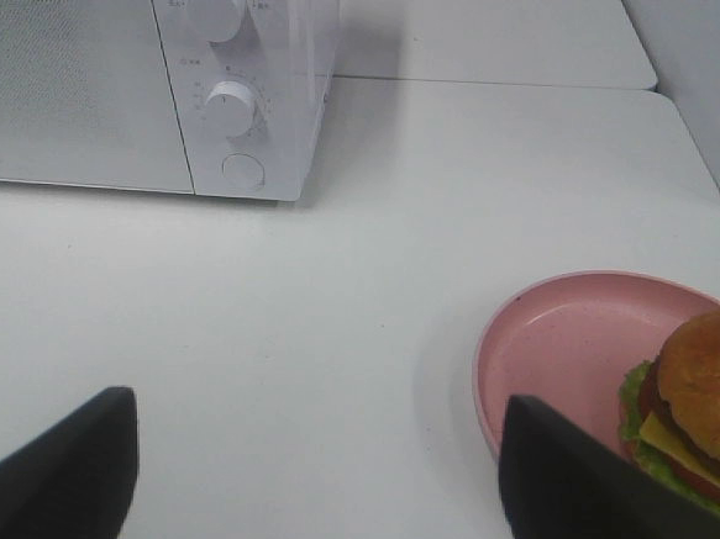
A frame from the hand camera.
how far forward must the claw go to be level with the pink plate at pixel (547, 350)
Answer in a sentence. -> Only counting the approach direction, the pink plate at pixel (547, 350) is forward of the fingertip plane by 27.0 centimetres.
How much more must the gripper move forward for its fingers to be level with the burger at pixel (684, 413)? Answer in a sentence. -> In the gripper's forward direction, the gap from the tips to the burger at pixel (684, 413) measures 17.1 centimetres.
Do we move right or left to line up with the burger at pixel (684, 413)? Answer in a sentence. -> With the gripper as reference, the burger at pixel (684, 413) sits to the right.
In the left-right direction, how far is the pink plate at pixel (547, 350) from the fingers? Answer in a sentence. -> Lining my fingers up with the pink plate at pixel (547, 350) takes a sideways move of 15.6 centimetres to the right.
